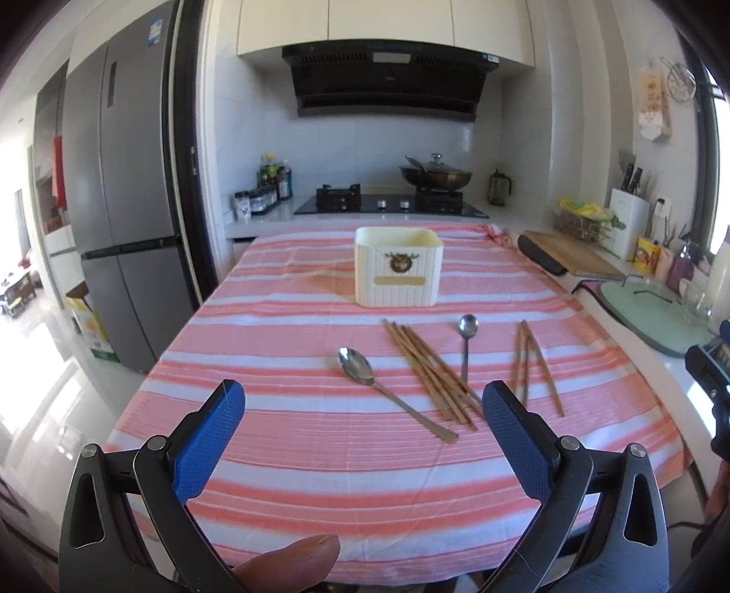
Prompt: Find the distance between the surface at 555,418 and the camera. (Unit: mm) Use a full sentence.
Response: From the viewpoint of this photo, the surface at 555,418 is 286 mm away.

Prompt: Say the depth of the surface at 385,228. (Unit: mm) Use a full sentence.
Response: The camera sees the surface at 385,228 at a depth of 579 mm.

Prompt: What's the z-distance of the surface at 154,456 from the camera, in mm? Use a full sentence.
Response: From the look of it, the surface at 154,456 is 55 mm from the camera.

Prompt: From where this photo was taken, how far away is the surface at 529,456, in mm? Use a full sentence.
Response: Seen from the camera, the surface at 529,456 lies at a depth of 67 mm.

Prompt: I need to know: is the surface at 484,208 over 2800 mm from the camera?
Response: No

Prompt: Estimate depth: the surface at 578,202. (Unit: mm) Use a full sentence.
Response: From the lens, the surface at 578,202 is about 814 mm away.

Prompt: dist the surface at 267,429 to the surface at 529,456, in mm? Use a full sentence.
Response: As the crow flies, the surface at 267,429 to the surface at 529,456 is 302 mm.

